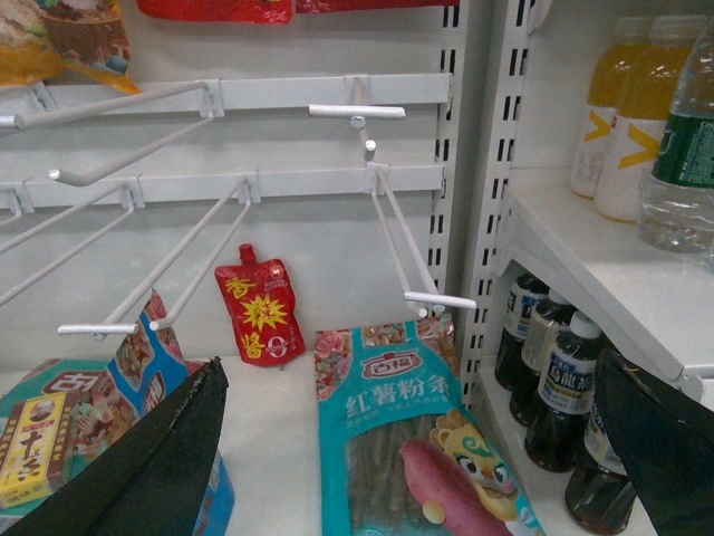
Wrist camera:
the red pouch @ (260,304) z-depth = 0.603 meters.
the teal packet @ (414,447) depth = 0.454 meters.
viewer distance to the point at (456,66) = 0.500 meters.
the point at (275,436) depth (from camera) = 0.530 meters.
